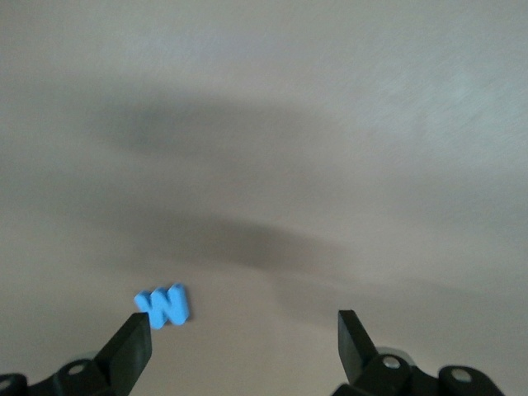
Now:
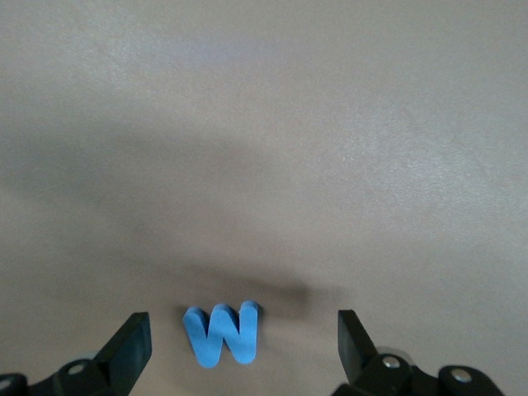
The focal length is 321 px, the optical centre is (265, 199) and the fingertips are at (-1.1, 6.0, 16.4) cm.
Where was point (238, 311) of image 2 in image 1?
[167, 291]
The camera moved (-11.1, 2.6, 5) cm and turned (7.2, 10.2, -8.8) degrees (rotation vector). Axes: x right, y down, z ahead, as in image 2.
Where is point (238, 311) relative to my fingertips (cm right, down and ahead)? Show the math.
Same point in image 1: (167, 291)
Lens distortion: small
Without the rotation = (167, 291) rotated by (-7.2, -10.2, 8.8) degrees = (76, 323)
Parallax in x = 76 - 238 = -162 px
Pixels from centre = 76 - 265 = -189 px
Depth = (focal length * move right - pixels from centre * move ahead) / parallax = (321 * (-11.1) - (-189) * 5) / (-162) = (-3563.1 - (-945)) / (-162) = -2618.1 / (-162) = 16.2 cm
Right of the camera = (x - centre x) * depth / focal length = (238 - 265) * 16.2 / 321 = -1.4 cm
Down from the camera = (y - centre y) * depth / focal length = (311 - 199) * 16.2 / 321 = 5.7 cm
Offset = (right, down, depth) - fingertips = (-1.4, 5.7, 16.2) - (-1.1, 6.0, 16.4) = (-0.3, -0.3, -0.2) cm
If I closed now, would that point be between the fingertips? yes
